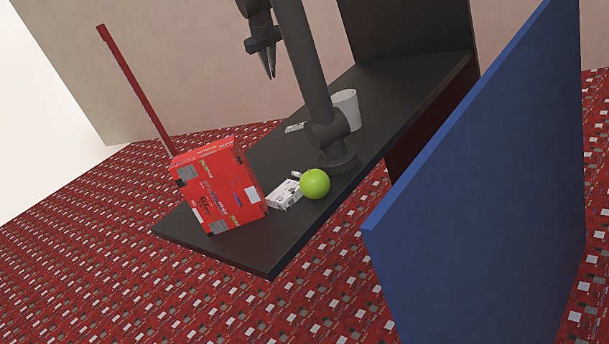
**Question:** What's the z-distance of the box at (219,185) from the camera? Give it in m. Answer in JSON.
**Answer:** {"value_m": 1.01}

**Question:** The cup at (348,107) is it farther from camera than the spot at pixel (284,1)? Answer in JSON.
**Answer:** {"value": true}

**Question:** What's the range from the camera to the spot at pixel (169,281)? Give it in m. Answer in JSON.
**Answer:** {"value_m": 2.55}

